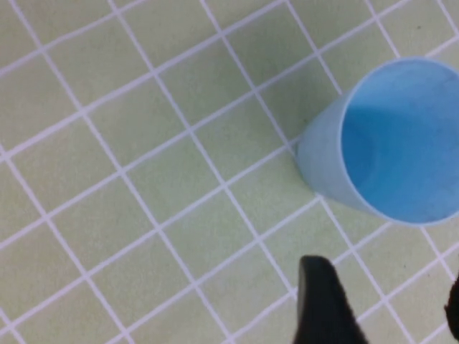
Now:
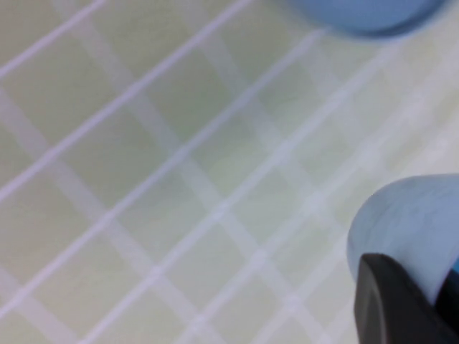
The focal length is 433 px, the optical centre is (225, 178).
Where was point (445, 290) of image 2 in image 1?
on the gripper
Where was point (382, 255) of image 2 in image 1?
on the gripper
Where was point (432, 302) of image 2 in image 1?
on the gripper
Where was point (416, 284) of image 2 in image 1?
on the gripper
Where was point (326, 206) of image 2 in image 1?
out of view
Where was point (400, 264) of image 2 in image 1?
on the gripper
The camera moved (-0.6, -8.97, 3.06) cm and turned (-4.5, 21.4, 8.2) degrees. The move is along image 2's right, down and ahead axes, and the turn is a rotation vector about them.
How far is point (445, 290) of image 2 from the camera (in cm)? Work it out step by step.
Match in image 1: it moves with the camera, so can't triangulate
Depth by eye ≈ 9.0 cm
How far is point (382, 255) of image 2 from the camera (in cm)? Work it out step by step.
Match in image 1: it moves with the camera, so can't triangulate
Depth by eye ≈ 11.2 cm
